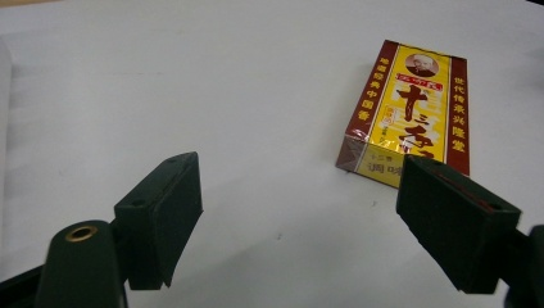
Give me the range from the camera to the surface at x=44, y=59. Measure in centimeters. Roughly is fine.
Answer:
approximately 21 cm
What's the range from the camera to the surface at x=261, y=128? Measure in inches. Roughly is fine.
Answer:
approximately 7 in
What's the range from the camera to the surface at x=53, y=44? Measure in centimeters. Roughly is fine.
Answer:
approximately 23 cm
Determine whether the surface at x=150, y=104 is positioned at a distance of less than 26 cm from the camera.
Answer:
yes
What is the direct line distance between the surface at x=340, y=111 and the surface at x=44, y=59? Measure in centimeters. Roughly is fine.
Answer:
approximately 23 cm
